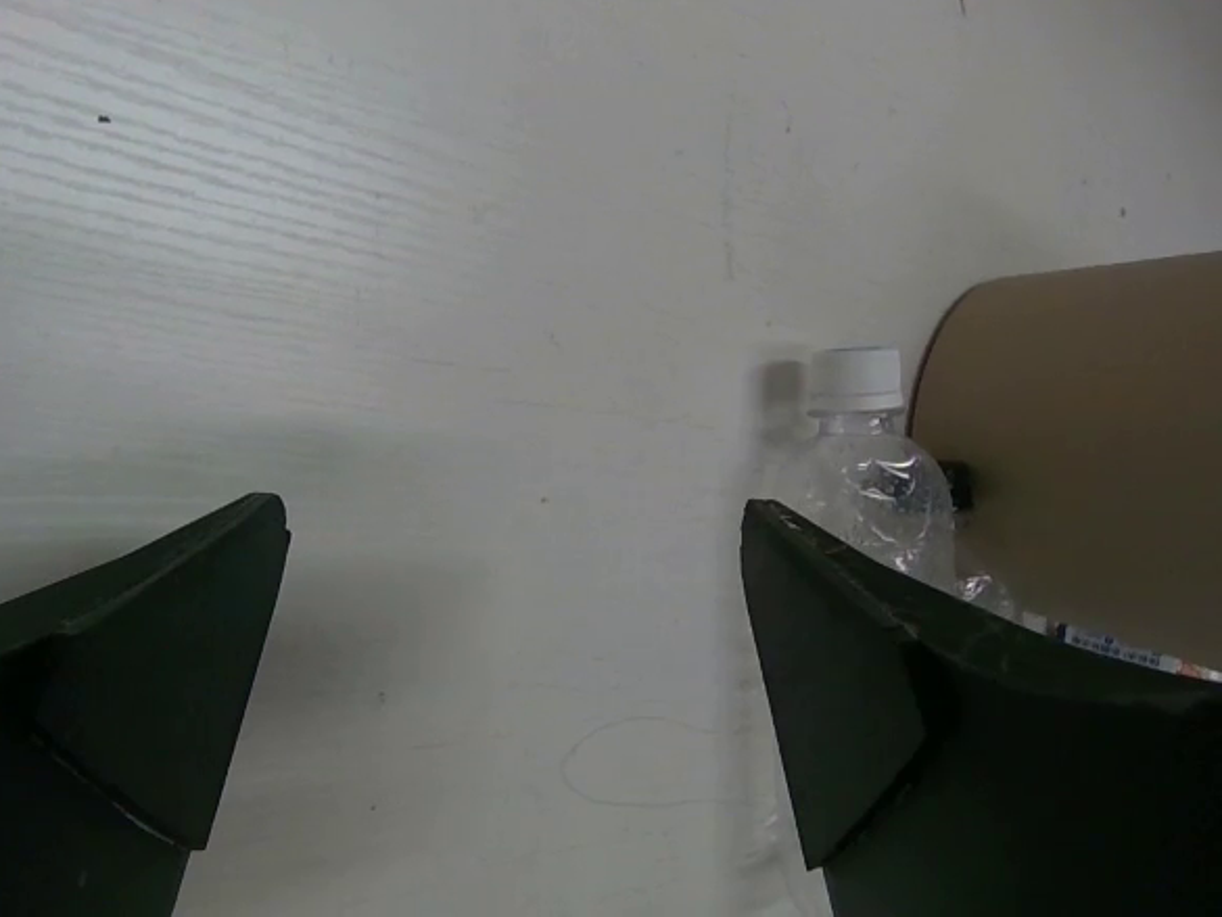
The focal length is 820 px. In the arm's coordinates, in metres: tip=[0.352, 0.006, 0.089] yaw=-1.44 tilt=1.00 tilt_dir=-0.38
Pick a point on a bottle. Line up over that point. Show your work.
Bottle: pixel (861, 479)
Going straight down, the gripper lands at: (336, 472)
Error right in the image: about 0.170 m
Error up in the image: about -0.010 m
Image right, in the arm's axes = (cos(yaw), sin(yaw)) = (cos(-1.44), sin(-1.44)) = (0.130, -0.991)
Image up, in the arm's axes = (-sin(yaw), cos(yaw)) = (0.991, 0.130)
Move = error right * image right + error up * image up = 0.170 * (0.130, -0.991) + (-0.010) * (0.991, 0.130) = (0.012, -0.170) m
New position = tip + move = (0.352, 0.006) + (0.012, -0.170) = (0.364, -0.164) m
Distance to move = sqrt(0.012^2 + (-0.170)^2) = 0.170 m
Already lined up (within 0.02 m)? 0.170 >= 0.02, so no
